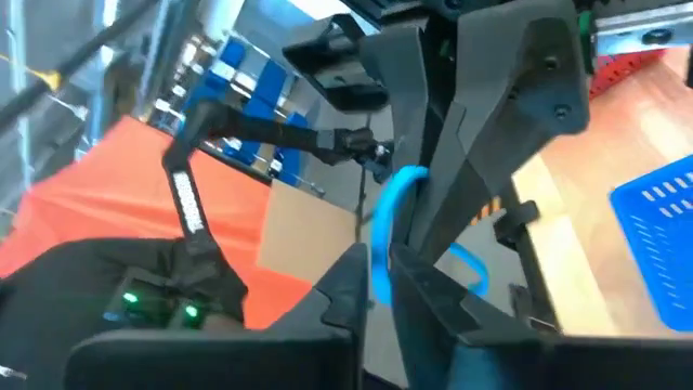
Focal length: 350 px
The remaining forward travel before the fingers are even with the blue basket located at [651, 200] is 0.16 m.
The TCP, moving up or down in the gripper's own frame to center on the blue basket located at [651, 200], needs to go 0.04 m down.
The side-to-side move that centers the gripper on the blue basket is 0.23 m right.
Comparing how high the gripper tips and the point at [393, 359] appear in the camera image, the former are higher.
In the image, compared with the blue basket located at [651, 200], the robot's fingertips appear lower.
